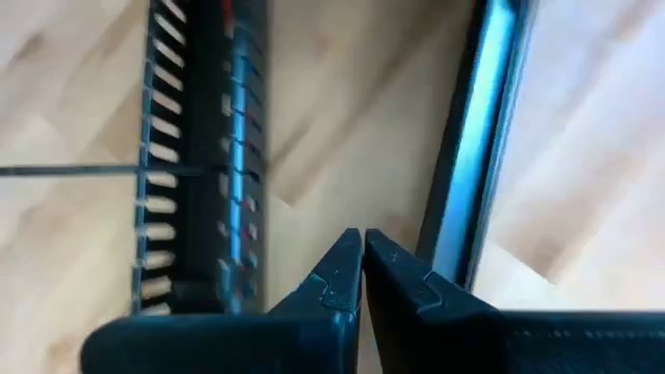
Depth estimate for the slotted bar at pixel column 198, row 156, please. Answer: 0.204 meters
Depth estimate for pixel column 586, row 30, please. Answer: 0.183 meters
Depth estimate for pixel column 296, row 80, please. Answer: 0.203 meters
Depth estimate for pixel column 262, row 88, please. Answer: 0.196 meters
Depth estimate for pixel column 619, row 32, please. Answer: 0.181 meters
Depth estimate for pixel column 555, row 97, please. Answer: 0.182 meters
